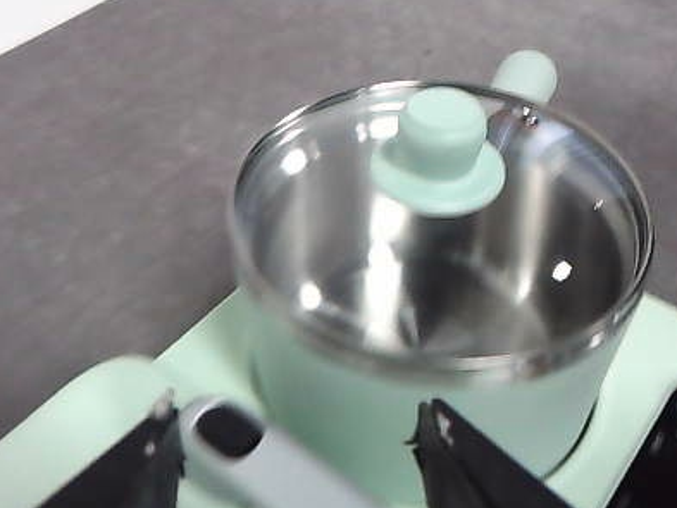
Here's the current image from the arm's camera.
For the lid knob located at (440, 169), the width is 4.3 cm.
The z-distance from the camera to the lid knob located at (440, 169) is 27.4 cm.
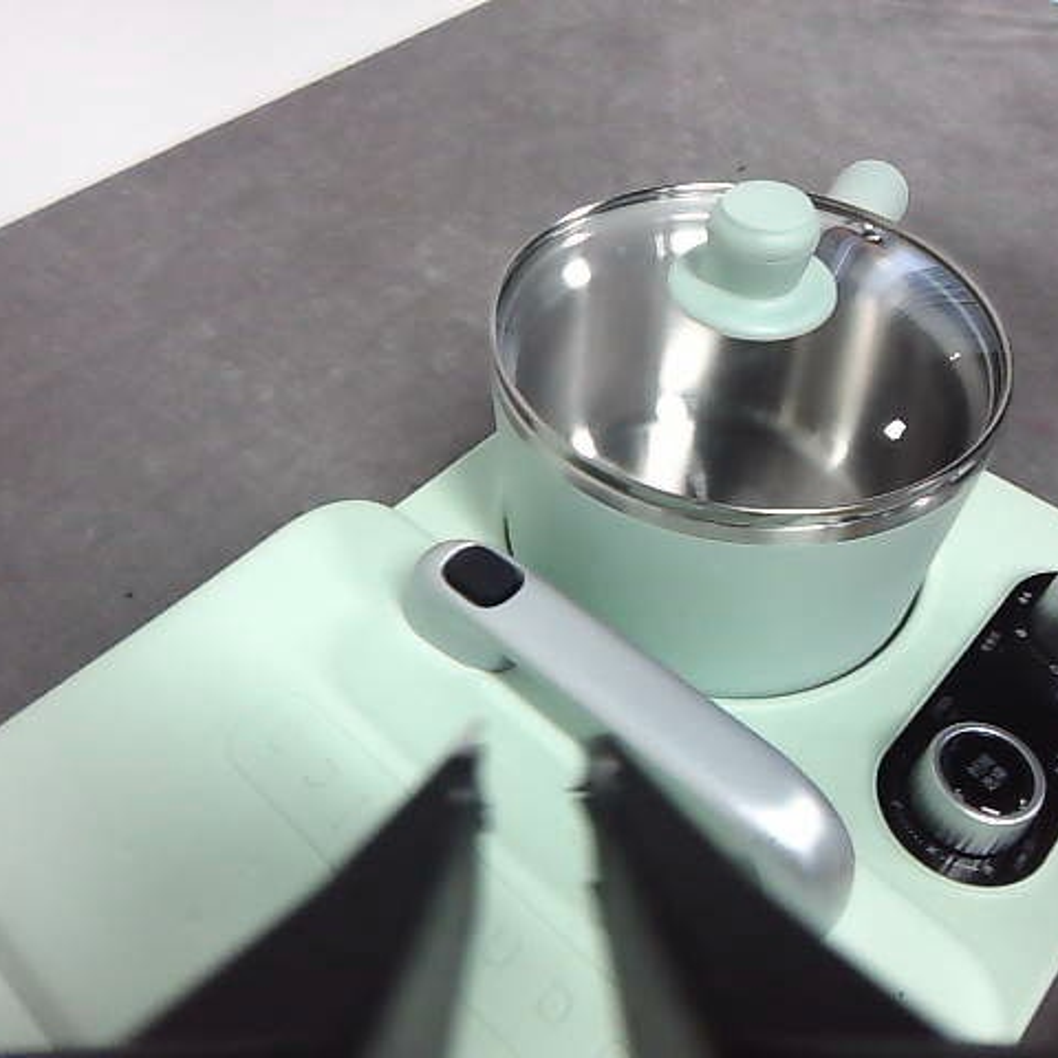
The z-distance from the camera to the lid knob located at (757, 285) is 28.3 cm.
